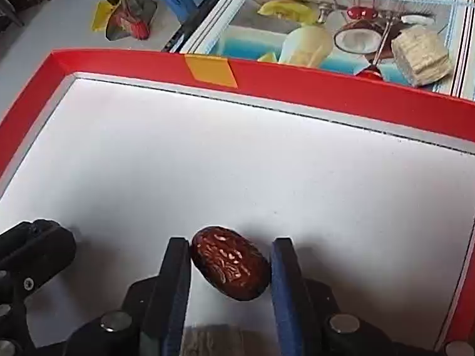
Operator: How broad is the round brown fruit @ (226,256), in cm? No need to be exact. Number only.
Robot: 2
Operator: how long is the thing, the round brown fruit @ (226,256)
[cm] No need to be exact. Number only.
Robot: 3
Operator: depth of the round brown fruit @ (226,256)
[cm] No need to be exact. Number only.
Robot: 12
